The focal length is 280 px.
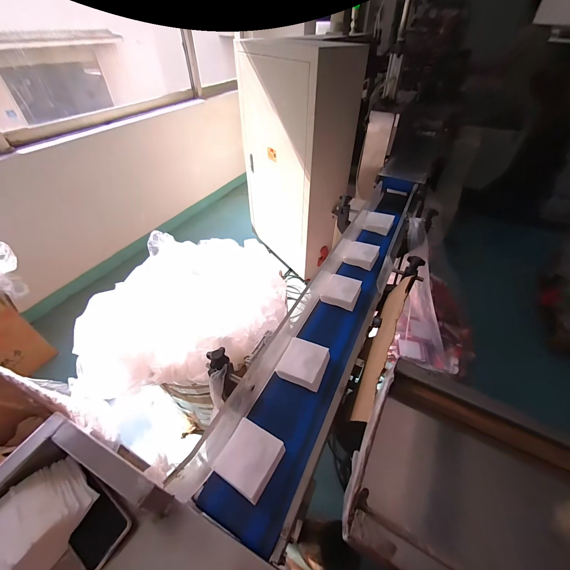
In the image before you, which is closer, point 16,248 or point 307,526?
point 307,526

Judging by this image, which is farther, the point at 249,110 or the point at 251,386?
the point at 249,110

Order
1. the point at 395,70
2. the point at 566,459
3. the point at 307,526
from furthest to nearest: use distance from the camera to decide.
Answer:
the point at 395,70, the point at 307,526, the point at 566,459

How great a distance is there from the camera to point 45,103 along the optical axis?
1.74 metres

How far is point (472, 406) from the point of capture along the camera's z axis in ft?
1.67

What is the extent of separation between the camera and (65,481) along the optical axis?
1.453 ft

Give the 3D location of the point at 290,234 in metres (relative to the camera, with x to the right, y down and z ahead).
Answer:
(0.040, -0.369, 1.993)

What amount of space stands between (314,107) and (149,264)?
1.01 meters

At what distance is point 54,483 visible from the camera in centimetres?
43.5

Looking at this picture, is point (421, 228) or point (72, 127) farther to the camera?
point (72, 127)

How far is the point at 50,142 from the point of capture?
1.78 metres

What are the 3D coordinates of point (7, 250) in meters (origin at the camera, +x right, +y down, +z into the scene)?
(-1.313, -0.162, 1.300)

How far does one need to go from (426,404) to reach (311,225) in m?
1.31

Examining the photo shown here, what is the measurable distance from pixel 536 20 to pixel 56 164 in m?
3.15

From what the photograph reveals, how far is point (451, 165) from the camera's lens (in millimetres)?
1771

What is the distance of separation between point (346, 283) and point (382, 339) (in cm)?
21.0

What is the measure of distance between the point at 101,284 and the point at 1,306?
2.702ft

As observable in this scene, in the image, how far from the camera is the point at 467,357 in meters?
1.57

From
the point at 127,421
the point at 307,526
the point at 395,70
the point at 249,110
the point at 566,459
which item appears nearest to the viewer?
the point at 566,459

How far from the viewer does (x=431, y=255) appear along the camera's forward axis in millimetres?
1994

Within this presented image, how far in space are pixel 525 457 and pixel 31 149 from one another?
100.56 inches

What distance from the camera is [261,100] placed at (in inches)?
62.37

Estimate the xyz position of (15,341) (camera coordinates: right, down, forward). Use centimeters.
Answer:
(-136.0, 28.5, 138.7)
